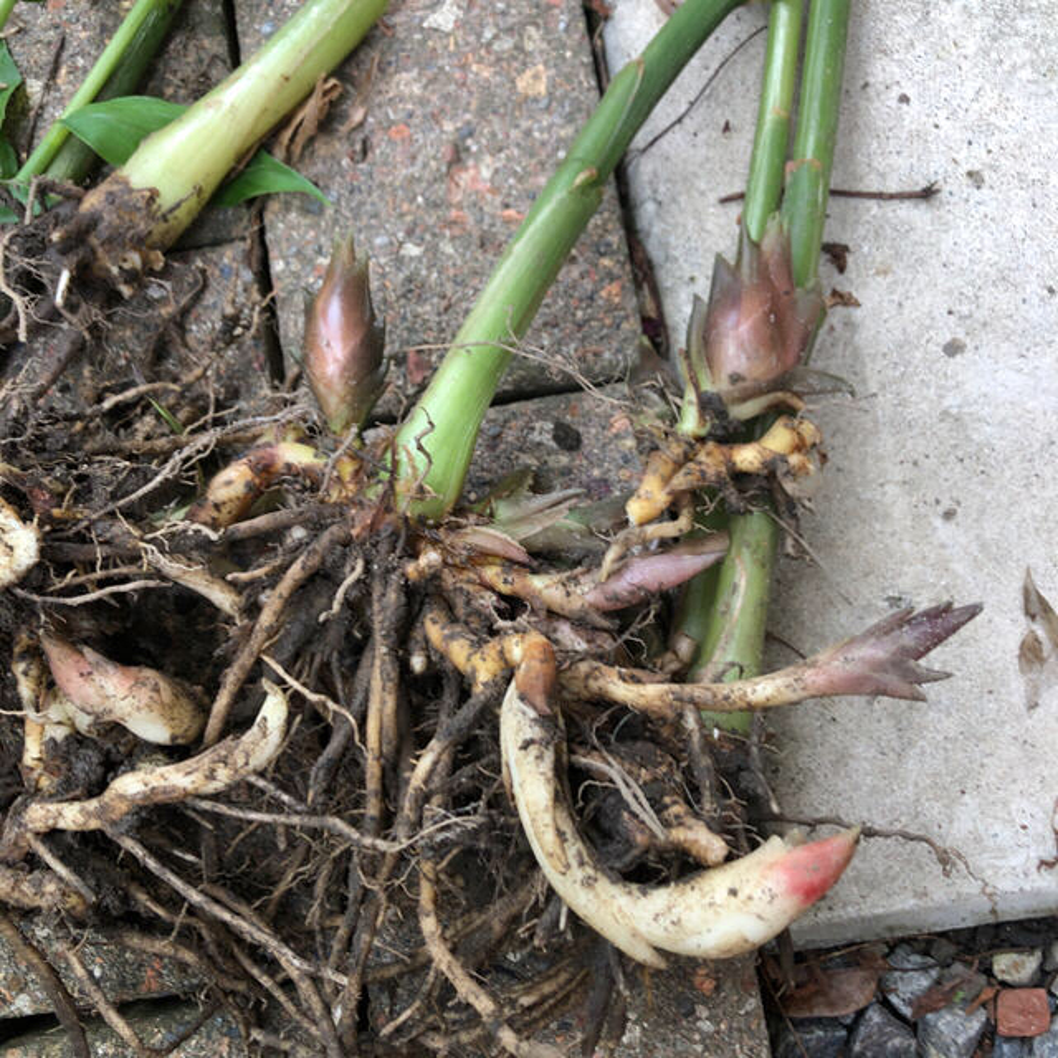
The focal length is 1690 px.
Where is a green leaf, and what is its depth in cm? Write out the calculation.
Position in the image: (146, 119)
Endpoints: (73, 113), (324, 199)
Apparent size = √((324 - 73)² + (199 - 113)²) = 265 px
Real size ≈ 7.8 cm
Depth = focal length × real size / apparent size = 1690 × 7.8 / 265 = 49.7 cm
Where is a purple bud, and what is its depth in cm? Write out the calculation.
Position in the image: (344, 343)
Endpoints: (343, 238), (344, 432)
Apparent size = √((344 - 343)² + (432 - 238)²) = 194 px
Real size ≈ 5.2 cm
Depth = focal length × real size / apparent size = 1690 × 5.2 / 194 = 45.3 cm
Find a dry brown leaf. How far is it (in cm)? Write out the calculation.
Position in the image: (306, 121)
Endpoints: (280, 159), (334, 78)
Apparent size = √((334 - 280)² + (159 - 78)²) = 97 px
Real size ≈ 3.0 cm
Depth = focal length × real size / apparent size = 1690 × 3.0 / 97 = 52.3 cm
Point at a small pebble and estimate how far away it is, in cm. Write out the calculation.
Position in the image: (880, 1035)
Endpoints: (853, 1032), (913, 1040)
Apparent size = √((913 - 853)² + (1040 - 1032)²) = 61 px
Real size ≈ 1.8 cm
Depth = focal length × real size / apparent size = 1690 × 1.8 / 61 = 49.9 cm
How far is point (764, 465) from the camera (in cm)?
44.1
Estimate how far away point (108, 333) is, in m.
0.493
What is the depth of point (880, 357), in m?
0.515
